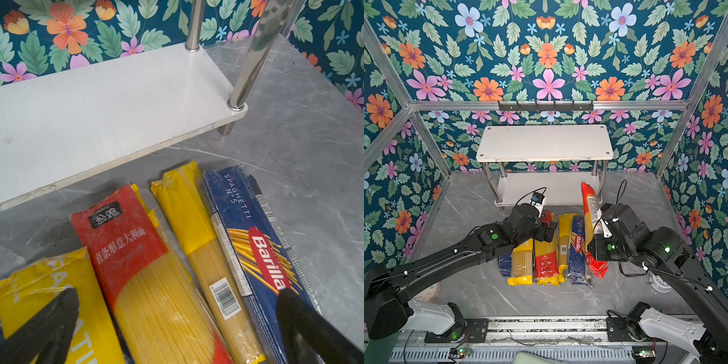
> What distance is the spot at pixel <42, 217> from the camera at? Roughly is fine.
309 mm
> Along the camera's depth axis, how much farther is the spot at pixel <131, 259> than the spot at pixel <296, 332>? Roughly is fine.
144 mm
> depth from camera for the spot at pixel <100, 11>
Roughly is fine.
401 mm
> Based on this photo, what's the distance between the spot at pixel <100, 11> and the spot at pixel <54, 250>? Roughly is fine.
422 mm
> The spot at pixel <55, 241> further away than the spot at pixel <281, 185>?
No
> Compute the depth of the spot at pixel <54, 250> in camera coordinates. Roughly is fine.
291 mm
